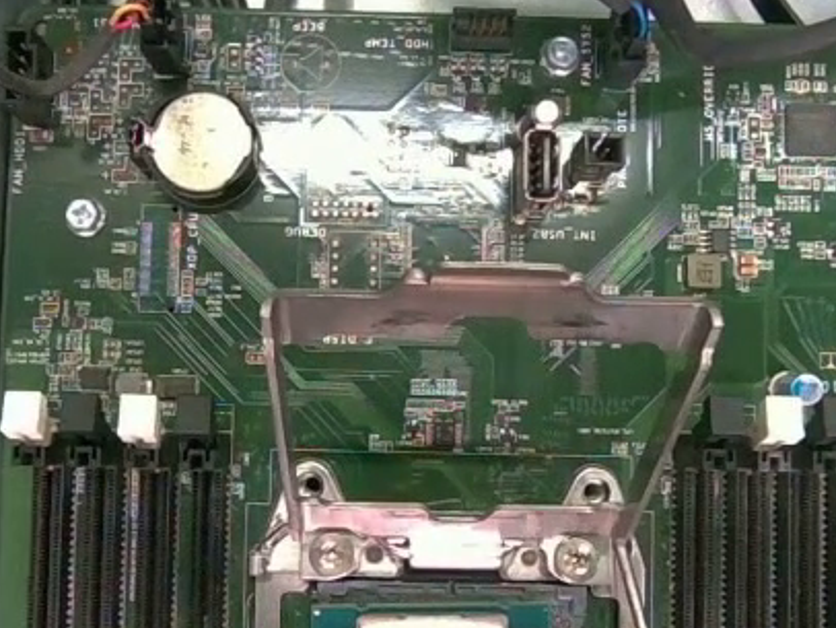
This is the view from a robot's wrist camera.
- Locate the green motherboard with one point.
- x=416, y=192
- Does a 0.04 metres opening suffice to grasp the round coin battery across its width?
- Yep
